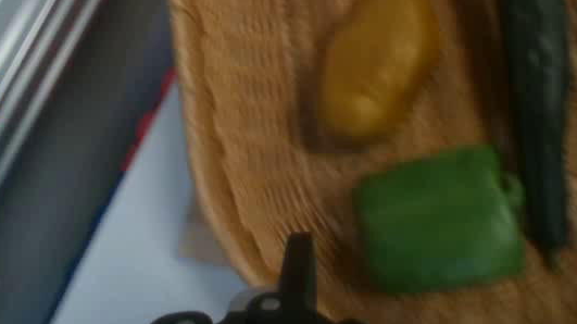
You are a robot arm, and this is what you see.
**Question:** Looking at this image, is the brownish potato placed to the right or the left of the long dark cucumber?
**Answer:** left

**Question:** From the camera's view, does the long dark cucumber sit to the right or to the left of the green pepper?
**Answer:** right

**Question:** Does the green pepper come in narrower than 4 cm?
**Answer:** No

**Question:** Considering only the image's vertical axis, to reach the green pepper, which way does the brownish potato need to move?
**Answer:** down

